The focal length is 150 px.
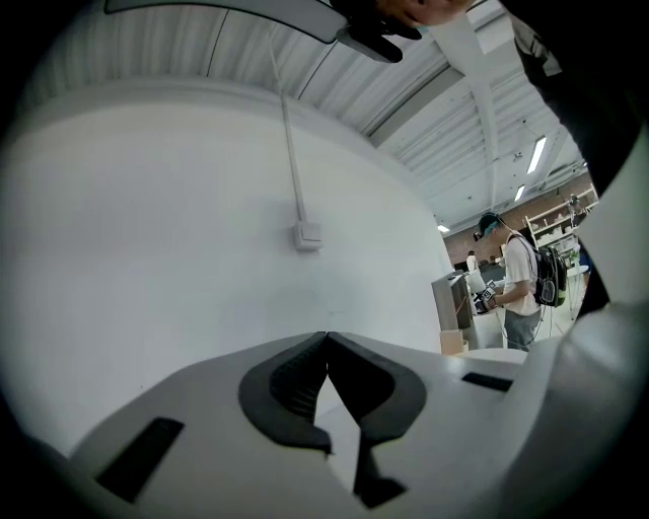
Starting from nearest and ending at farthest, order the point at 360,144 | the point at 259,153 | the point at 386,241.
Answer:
the point at 259,153, the point at 386,241, the point at 360,144

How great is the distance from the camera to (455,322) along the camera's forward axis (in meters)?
0.867

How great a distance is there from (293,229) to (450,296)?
1162 mm

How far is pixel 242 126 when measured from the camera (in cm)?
49.2

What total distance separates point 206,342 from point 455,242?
4.844m

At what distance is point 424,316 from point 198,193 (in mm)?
1218

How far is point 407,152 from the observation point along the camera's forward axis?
1452 mm

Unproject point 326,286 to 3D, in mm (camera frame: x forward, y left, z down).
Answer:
(491, -1, 91)

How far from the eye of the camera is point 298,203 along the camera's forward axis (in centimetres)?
52.7

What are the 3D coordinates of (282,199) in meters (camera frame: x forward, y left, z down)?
(0.497, 0.149, -0.204)

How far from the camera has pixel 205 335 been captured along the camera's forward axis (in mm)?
270

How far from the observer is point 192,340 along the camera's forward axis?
249mm

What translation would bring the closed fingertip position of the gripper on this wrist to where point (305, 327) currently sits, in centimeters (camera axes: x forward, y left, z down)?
(30.0, 6.4, 14.5)

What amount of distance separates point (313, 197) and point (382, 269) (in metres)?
0.449

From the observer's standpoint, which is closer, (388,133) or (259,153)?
(259,153)

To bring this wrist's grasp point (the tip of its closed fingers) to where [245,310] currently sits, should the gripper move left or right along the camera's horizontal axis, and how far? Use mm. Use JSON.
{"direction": "left", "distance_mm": 203}

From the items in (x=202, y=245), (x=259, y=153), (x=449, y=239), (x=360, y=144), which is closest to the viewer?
(x=202, y=245)

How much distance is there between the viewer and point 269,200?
46.8cm

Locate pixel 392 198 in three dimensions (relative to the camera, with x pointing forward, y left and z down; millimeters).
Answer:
(1057, -508, -456)

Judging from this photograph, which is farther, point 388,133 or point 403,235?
point 388,133

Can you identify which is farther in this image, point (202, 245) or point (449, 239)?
point (449, 239)

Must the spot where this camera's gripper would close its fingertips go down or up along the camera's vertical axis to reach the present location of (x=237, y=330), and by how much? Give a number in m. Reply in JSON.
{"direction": "down", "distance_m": 0.119}

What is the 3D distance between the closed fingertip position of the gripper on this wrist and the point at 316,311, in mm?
355

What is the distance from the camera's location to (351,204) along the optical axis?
2.344ft

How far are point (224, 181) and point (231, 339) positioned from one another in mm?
446

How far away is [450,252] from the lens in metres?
3.422

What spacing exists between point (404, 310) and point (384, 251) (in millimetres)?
318
